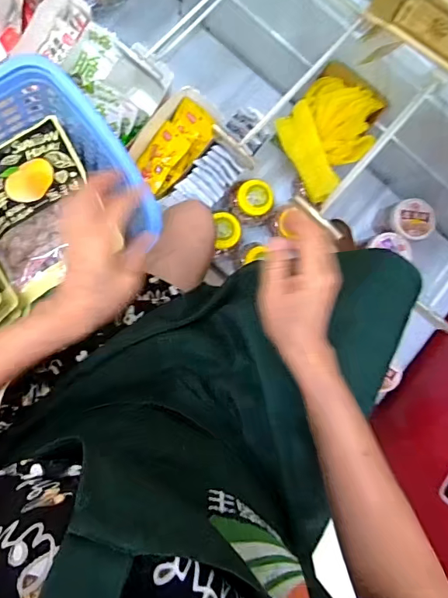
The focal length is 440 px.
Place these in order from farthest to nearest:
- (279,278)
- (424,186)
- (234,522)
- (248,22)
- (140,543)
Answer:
(424,186), (248,22), (279,278), (234,522), (140,543)

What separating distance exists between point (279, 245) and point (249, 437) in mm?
222

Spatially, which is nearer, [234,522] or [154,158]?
[234,522]

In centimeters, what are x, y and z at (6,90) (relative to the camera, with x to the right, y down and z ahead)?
(-27.1, -26.1, 49.3)

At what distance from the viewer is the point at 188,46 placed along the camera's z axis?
1.060 meters

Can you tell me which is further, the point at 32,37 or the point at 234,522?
the point at 32,37

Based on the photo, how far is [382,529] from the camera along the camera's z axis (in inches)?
16.53

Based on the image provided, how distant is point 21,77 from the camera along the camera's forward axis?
1.601 ft

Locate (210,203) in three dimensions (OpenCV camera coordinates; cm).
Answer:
(-3.3, -20.1, 89.6)

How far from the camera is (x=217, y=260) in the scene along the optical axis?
0.982 metres

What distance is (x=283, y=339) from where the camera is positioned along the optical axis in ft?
1.429

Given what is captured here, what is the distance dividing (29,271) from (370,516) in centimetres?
44.1

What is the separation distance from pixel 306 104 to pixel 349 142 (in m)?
0.115

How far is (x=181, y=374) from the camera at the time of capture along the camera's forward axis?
592mm

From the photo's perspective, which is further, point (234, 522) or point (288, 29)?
point (288, 29)

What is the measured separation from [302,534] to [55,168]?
520 millimetres

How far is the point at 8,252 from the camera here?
54.0 centimetres

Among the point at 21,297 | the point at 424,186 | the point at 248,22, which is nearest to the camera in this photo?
the point at 21,297

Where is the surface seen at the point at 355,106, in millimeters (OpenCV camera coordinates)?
(242, -371, 859)

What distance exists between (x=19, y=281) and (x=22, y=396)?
145 mm

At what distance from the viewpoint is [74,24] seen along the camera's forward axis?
2.844 feet

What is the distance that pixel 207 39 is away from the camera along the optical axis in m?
1.059

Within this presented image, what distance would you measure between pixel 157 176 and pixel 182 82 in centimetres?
29.7
